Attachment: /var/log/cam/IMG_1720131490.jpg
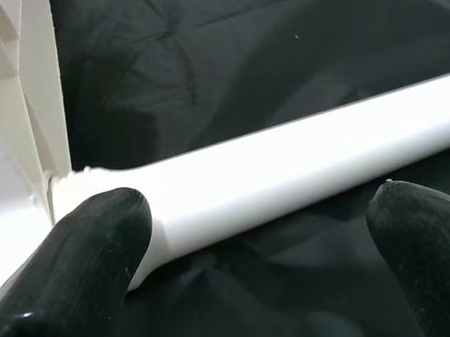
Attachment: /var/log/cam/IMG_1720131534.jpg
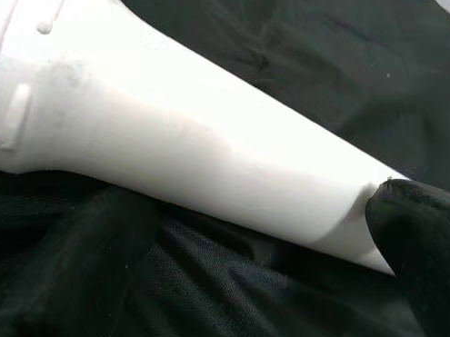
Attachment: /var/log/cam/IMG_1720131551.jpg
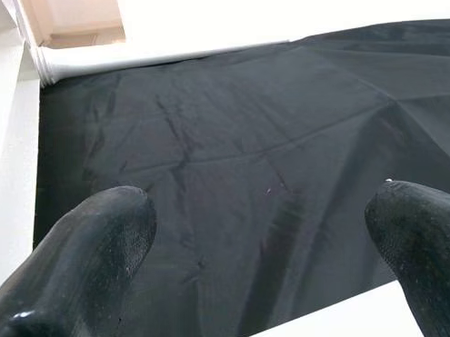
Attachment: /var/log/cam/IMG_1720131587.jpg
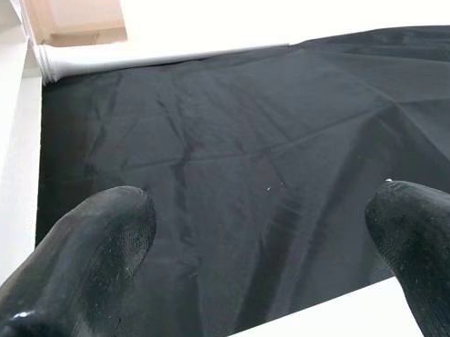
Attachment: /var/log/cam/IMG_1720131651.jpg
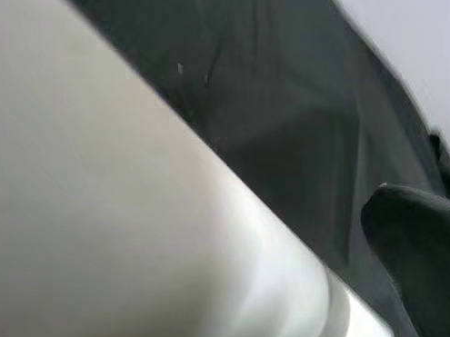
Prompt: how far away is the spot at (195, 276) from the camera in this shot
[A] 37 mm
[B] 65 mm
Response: B

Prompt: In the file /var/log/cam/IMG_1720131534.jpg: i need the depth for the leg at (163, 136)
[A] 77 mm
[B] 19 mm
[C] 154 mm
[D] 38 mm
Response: A

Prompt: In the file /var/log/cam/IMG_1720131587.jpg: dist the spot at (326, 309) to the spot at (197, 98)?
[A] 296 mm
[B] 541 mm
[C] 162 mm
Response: A

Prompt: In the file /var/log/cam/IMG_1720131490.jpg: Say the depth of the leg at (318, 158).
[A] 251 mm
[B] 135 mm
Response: B

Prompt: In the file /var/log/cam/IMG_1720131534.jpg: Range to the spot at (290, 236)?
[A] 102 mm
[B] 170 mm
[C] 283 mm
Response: A

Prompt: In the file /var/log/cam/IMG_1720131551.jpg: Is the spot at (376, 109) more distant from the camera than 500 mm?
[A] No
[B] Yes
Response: A

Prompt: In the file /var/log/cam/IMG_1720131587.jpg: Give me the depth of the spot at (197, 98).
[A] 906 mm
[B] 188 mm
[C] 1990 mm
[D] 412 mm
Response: D

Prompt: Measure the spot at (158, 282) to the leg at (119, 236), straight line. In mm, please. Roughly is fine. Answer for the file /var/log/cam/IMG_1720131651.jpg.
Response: 12 mm

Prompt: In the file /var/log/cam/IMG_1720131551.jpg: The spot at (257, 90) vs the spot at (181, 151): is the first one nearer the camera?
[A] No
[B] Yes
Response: A

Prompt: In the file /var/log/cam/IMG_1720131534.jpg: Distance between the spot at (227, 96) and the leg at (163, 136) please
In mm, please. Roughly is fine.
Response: 18 mm

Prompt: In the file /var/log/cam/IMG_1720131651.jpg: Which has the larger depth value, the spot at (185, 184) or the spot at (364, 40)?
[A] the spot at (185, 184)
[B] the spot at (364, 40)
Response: B

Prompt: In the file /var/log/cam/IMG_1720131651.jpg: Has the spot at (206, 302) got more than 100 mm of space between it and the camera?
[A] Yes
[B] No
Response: B

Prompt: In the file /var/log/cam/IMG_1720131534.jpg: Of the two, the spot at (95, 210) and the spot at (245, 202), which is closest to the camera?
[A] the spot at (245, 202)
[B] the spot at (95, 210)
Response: B

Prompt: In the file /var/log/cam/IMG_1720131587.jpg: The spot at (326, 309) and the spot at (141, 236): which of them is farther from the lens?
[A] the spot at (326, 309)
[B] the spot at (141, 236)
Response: A

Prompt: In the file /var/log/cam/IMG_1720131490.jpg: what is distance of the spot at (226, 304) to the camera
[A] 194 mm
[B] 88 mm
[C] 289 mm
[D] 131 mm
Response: D

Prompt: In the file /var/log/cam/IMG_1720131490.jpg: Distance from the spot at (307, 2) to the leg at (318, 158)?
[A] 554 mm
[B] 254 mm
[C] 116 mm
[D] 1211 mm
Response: B

